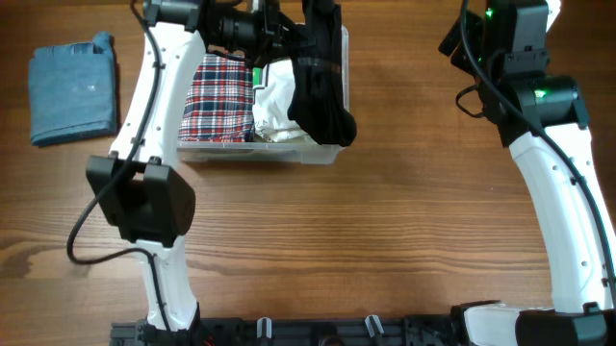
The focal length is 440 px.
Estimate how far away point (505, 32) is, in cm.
48.0
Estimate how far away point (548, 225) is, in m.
0.440
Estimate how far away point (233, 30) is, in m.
0.630
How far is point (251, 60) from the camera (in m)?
0.684
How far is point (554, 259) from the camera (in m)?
0.435
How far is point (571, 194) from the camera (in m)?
0.418
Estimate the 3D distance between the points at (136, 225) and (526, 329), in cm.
45.4
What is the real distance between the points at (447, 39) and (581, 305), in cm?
38.7
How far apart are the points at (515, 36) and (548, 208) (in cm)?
18.3
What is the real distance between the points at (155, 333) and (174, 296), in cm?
9.8
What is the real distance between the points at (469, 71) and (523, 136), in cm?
20.0
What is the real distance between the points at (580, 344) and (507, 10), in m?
0.336
